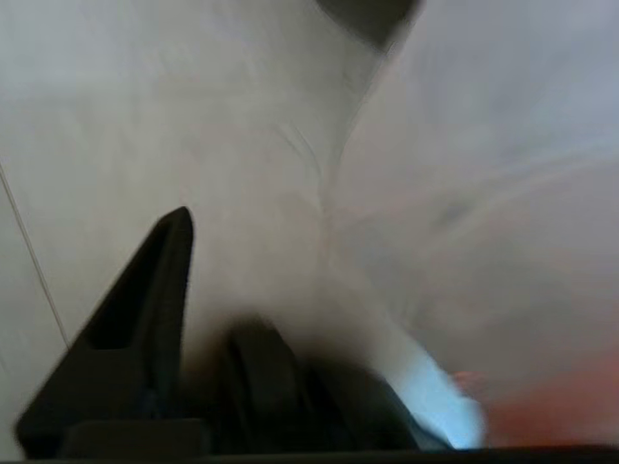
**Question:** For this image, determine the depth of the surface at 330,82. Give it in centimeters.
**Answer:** ~37.0 centimeters

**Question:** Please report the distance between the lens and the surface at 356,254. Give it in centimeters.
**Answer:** ~50.3 centimeters

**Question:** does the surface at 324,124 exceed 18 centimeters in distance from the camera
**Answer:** yep

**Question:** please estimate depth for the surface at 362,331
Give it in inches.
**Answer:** ~23.3 inches

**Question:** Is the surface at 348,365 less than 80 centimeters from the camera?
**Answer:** yep

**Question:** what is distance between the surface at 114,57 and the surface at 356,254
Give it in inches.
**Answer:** ~12.7 inches

